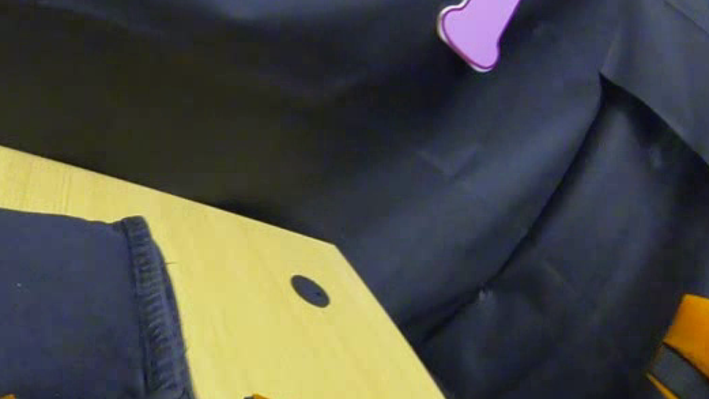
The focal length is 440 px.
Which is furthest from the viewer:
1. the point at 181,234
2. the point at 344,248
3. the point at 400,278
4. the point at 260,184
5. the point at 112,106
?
the point at 400,278

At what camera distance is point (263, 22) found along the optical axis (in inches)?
13.97

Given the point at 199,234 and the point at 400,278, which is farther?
the point at 400,278

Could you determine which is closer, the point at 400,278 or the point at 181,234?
the point at 181,234

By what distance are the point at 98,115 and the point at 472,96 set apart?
17.48 inches

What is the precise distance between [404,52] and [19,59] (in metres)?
0.378

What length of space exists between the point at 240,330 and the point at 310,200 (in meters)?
0.219

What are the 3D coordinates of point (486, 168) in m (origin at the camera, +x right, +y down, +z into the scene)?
(0.206, -0.054, 0.642)

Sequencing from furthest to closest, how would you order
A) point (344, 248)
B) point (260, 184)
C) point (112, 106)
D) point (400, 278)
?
point (400, 278)
point (344, 248)
point (260, 184)
point (112, 106)

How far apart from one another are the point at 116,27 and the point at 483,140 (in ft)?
1.600

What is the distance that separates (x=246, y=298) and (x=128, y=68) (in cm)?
25.9

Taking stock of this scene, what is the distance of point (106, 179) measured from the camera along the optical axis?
385 millimetres

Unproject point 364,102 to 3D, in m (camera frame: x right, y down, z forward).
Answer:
(0.016, -0.116, 0.467)

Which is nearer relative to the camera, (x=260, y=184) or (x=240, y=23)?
(x=240, y=23)

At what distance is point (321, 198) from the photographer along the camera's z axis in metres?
0.526

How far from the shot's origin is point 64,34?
0.271 meters

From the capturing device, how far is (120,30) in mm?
294

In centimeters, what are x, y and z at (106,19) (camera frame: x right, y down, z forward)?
(-17.9, -17.2, 28.3)

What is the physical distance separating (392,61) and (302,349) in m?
0.338

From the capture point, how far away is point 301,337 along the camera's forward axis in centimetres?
39.3

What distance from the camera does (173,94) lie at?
354 millimetres

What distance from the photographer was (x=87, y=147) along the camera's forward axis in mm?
342

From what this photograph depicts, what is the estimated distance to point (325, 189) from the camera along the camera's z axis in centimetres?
52.0
